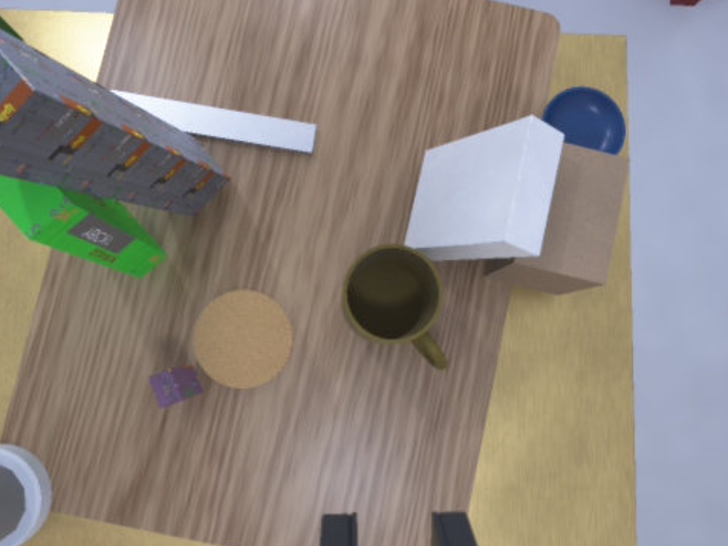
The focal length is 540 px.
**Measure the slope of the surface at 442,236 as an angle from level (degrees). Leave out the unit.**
62

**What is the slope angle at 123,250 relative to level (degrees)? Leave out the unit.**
90

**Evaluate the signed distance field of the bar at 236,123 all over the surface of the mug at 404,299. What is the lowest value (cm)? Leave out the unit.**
11.3

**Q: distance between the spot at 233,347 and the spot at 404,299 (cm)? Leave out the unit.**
16.0

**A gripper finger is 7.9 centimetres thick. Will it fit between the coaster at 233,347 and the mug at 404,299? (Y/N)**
N

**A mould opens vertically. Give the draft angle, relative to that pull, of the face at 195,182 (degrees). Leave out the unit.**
0

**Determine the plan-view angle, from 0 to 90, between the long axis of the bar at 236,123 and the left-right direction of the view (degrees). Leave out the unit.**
9

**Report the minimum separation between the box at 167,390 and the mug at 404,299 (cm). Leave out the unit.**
14.1

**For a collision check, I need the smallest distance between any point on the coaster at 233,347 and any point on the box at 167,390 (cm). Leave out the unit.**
0.7

